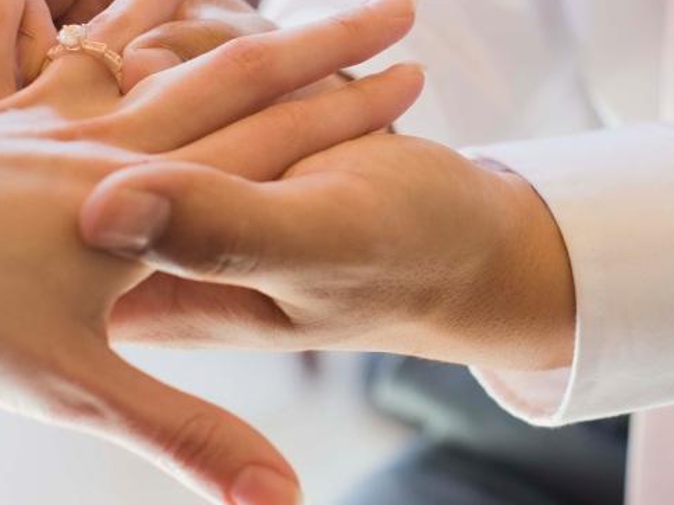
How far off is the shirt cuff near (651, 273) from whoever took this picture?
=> 75.5 centimeters.
